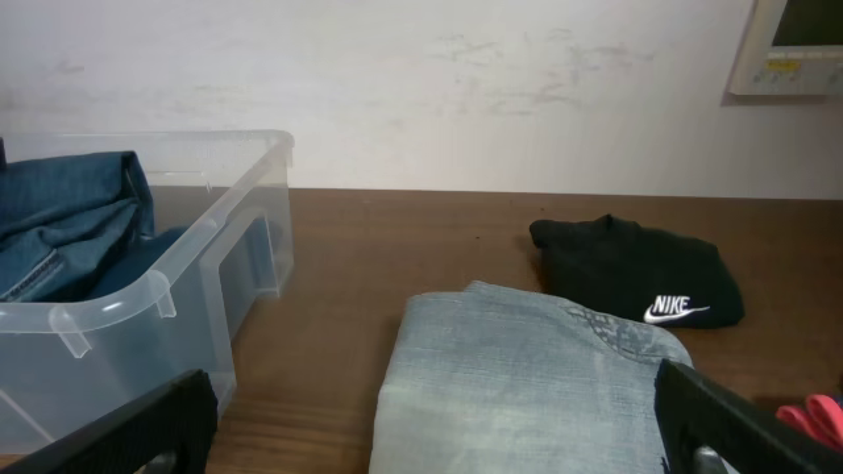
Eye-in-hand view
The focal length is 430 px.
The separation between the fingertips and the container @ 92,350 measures 19.0 cm.
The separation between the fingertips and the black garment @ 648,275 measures 35.3 cm.
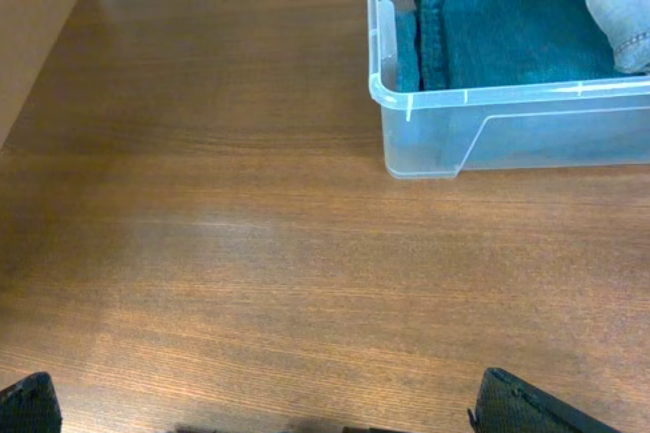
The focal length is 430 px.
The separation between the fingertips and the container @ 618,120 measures 40.7 cm.
